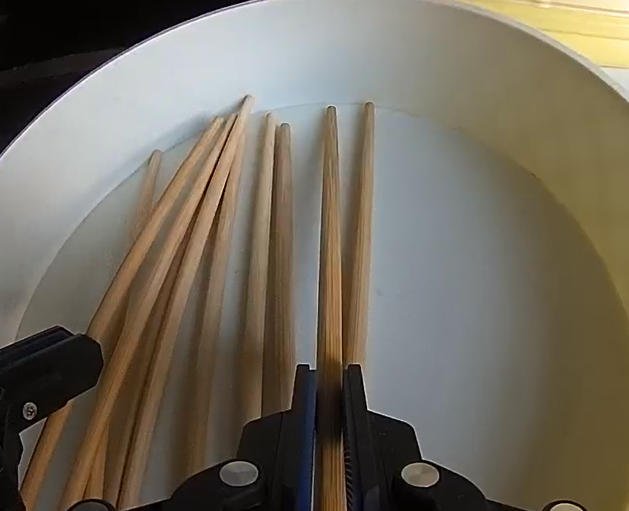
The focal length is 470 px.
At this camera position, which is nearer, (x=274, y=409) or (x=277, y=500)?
(x=277, y=500)

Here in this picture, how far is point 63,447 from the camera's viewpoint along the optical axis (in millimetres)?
159

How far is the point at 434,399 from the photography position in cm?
14.1

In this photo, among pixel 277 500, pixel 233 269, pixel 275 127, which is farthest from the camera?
pixel 275 127

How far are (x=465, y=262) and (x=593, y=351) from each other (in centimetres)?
5.5

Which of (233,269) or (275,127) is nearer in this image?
(233,269)

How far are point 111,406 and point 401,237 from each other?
0.403 ft

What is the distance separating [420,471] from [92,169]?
0.206m

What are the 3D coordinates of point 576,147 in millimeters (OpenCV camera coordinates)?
(89, -38, 140)

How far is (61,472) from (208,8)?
286mm

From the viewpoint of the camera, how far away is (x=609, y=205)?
5.31 inches

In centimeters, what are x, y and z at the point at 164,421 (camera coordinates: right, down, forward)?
(-5.4, 5.8, 15.5)

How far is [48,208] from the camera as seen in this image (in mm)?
205

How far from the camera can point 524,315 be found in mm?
147

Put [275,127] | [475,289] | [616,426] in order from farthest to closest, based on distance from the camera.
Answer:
[275,127], [475,289], [616,426]

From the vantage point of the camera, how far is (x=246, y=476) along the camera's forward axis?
7.1cm

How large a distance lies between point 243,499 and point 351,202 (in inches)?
5.26

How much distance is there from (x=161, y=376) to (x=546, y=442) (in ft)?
0.431

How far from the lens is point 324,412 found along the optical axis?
0.125 meters

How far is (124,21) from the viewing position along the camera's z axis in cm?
31.5

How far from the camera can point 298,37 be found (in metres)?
0.187

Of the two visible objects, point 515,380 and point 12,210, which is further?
point 12,210

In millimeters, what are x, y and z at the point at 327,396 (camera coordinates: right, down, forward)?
(4, 40, 128)
